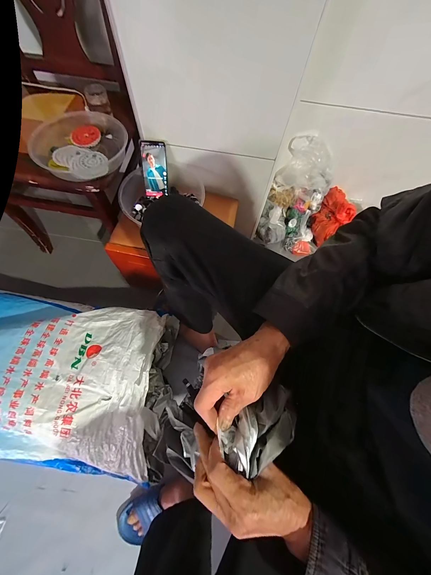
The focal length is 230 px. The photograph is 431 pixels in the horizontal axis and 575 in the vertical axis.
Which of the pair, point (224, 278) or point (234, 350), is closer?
point (234, 350)

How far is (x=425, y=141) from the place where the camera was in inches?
32.71

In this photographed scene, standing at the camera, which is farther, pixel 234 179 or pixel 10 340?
pixel 234 179

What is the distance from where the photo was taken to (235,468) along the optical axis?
271 mm

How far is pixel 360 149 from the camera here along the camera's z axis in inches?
35.03

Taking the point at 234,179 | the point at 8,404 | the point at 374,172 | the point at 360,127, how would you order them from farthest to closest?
1. the point at 374,172
2. the point at 360,127
3. the point at 234,179
4. the point at 8,404

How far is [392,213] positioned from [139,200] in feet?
2.141

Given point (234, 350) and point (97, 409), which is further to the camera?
point (97, 409)

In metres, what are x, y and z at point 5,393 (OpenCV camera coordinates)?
(-0.471, 0.237, 0.507)

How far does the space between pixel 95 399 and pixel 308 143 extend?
1.088 meters

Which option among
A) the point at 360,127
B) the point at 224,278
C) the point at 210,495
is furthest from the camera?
the point at 360,127

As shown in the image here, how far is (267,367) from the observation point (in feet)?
0.904

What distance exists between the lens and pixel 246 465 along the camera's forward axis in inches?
10.39

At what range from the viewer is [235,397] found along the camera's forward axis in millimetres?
283

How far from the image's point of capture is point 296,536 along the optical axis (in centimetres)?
25.6

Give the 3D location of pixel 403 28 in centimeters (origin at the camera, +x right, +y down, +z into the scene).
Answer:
(54.2, -74.9, 65.3)

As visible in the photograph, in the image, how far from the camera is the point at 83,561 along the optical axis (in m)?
0.580

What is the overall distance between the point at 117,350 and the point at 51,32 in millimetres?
848

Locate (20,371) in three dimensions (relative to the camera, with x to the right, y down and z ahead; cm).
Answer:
(-45.7, 19.7, 53.0)

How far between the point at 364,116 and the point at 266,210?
0.434 meters

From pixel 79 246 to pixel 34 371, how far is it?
2.005 ft

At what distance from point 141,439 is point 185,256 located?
0.452 metres

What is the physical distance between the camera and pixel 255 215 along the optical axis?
0.896 metres
